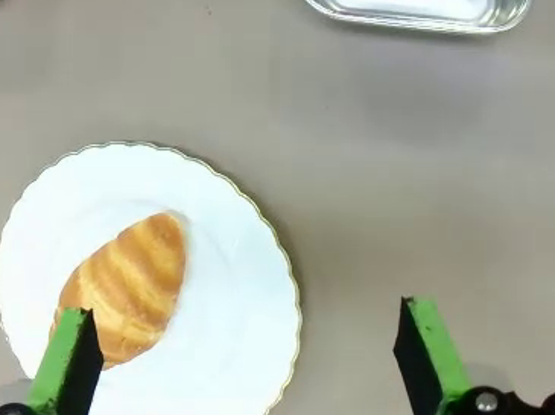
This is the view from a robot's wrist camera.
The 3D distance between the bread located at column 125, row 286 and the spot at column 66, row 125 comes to 120 millimetres.
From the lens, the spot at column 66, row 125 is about 354 millimetres away.
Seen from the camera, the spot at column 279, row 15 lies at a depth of 320 millimetres.
